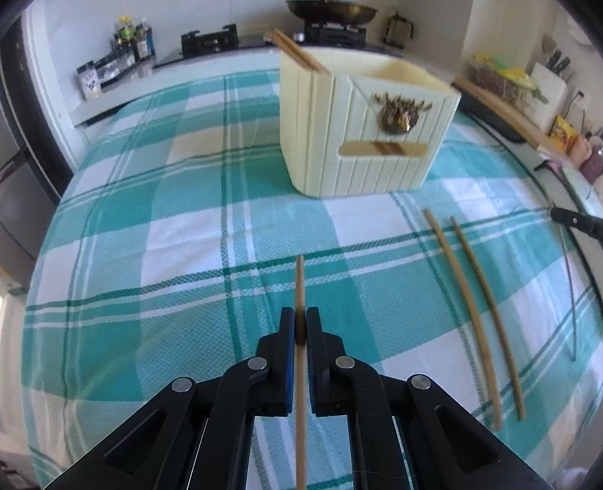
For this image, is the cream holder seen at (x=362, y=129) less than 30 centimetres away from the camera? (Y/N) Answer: Y
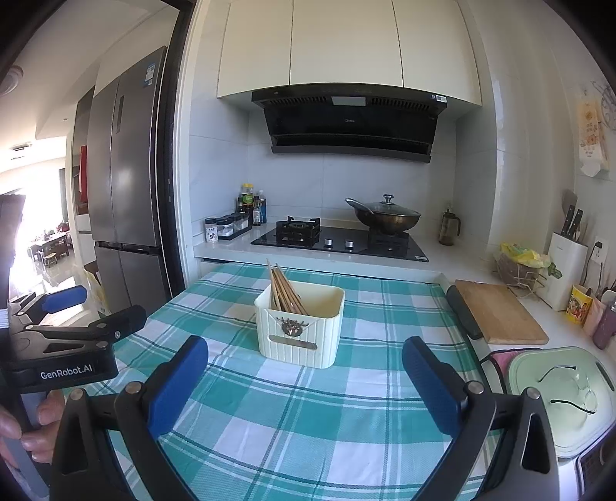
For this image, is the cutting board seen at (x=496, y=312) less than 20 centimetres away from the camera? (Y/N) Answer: N
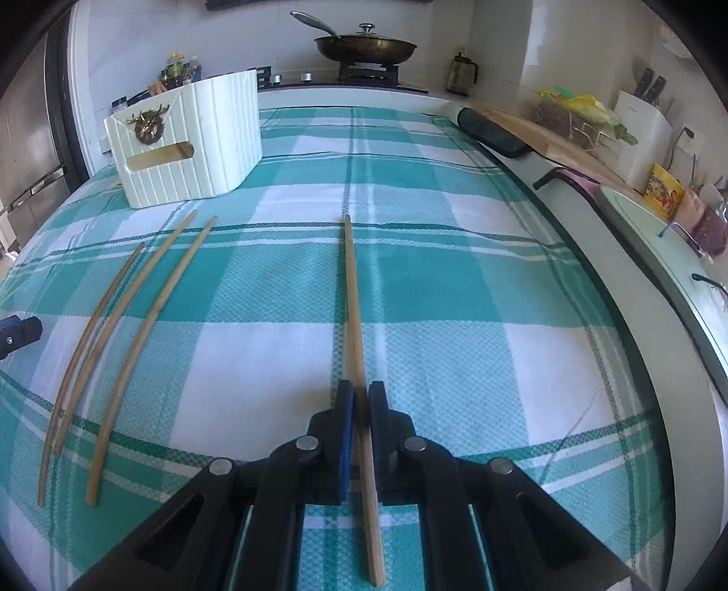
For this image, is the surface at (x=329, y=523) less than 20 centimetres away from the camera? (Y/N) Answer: Y
